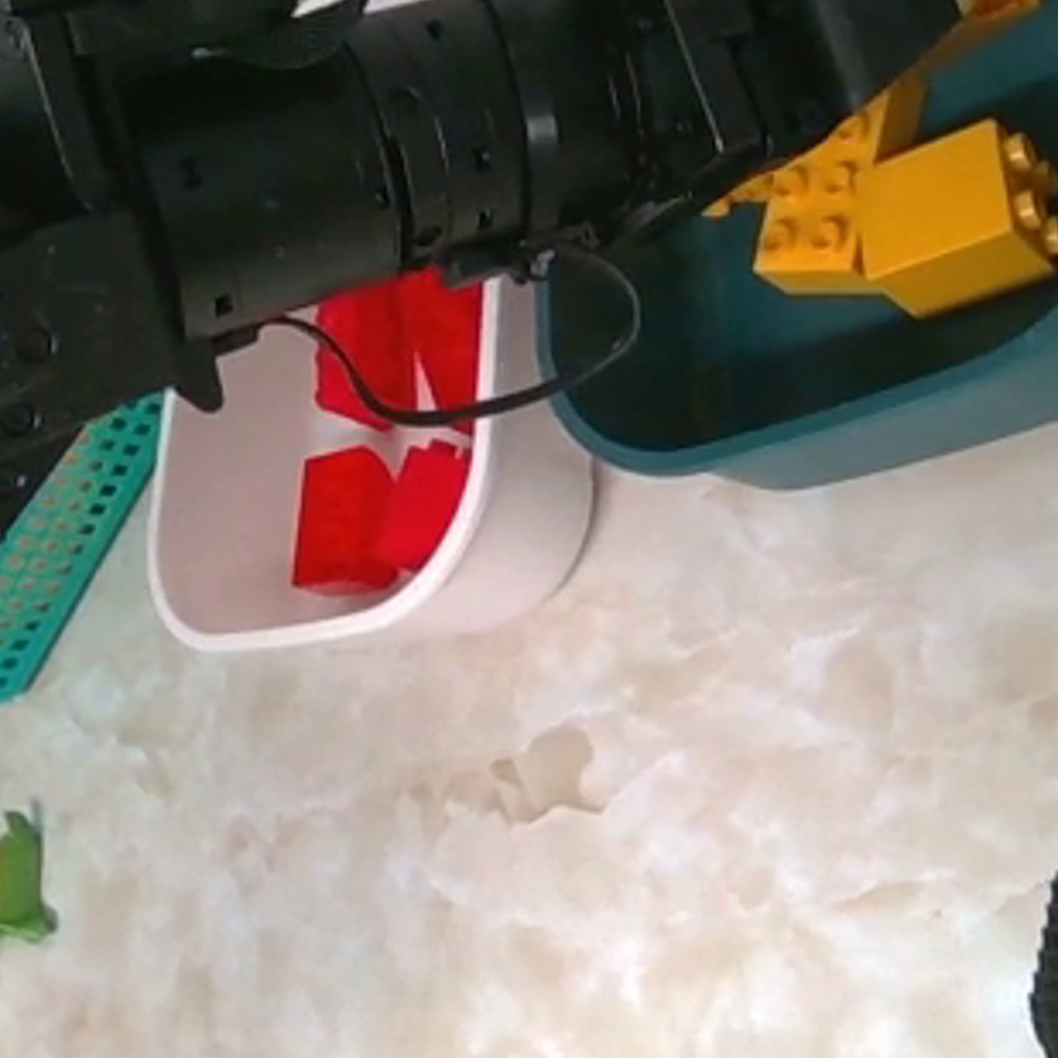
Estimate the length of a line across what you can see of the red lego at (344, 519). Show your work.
Real span ≈ 5.0 cm
Endpoints: (344, 450), (344, 590)
Span in pixels = 590 - 450 = 140 px
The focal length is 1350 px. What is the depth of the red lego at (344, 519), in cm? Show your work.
Depth = focal length * real span / span in pixels = 1350 * 5.0 / 140 = 48.2 cm
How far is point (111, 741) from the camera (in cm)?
57.1
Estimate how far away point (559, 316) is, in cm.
36.8
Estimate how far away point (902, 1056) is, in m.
0.312
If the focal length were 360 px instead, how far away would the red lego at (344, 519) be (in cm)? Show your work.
Depth = focal length * real span / span in pixels = 360 * 5.0 / 140 = 12.9 cm
